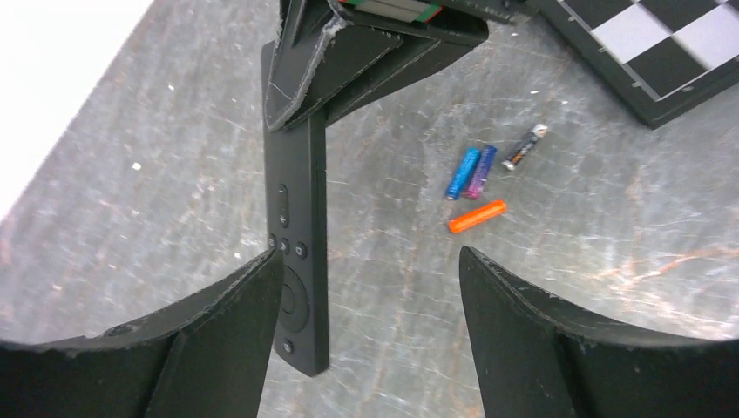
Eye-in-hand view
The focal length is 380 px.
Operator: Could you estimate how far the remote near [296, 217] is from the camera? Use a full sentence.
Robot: The remote near [296, 217] appears at a camera distance of 15.9 centimeters.
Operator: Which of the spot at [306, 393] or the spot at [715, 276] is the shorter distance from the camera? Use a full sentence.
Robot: The nearer to the camera, of the spot at [306, 393] and the spot at [715, 276], is the spot at [715, 276].
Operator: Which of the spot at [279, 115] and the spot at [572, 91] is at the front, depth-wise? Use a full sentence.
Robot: Out of the spot at [279, 115] and the spot at [572, 91], closest to the camera is the spot at [279, 115].
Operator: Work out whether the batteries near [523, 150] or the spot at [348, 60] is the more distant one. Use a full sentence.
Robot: Out of the batteries near [523, 150] and the spot at [348, 60], the one further from the camera is the batteries near [523, 150].
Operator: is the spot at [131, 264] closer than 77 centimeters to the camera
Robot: yes
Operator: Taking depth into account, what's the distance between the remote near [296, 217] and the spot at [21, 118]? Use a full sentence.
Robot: The straight-line distance between the remote near [296, 217] and the spot at [21, 118] is 51.2 centimeters.
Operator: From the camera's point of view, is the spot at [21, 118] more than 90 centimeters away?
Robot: no
